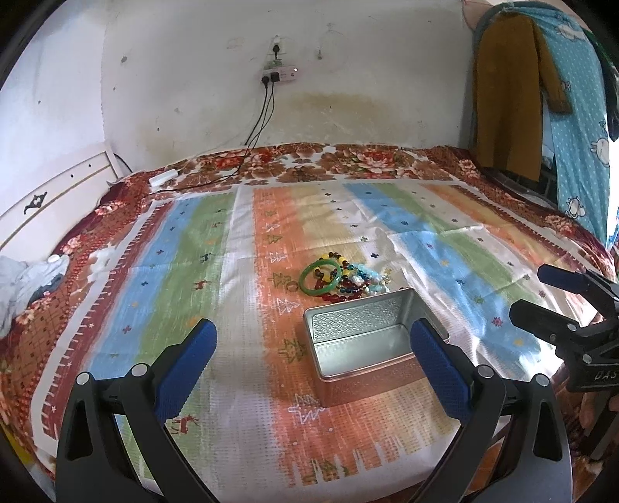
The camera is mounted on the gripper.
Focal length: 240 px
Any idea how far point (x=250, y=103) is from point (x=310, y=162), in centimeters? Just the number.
41.9

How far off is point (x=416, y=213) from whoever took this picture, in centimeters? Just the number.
63.5

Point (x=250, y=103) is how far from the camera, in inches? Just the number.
36.1

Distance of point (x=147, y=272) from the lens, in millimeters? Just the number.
405

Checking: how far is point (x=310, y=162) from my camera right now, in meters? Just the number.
0.994

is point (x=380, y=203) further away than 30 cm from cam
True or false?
True

